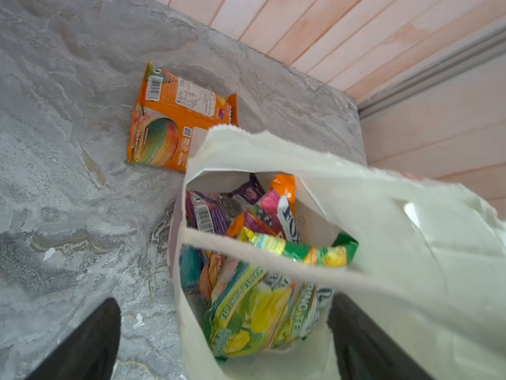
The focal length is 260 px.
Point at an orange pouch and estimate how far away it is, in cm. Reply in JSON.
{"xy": [177, 110], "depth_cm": 33.8}
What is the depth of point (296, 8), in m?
0.43
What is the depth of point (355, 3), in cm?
42.4
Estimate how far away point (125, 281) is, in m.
0.29
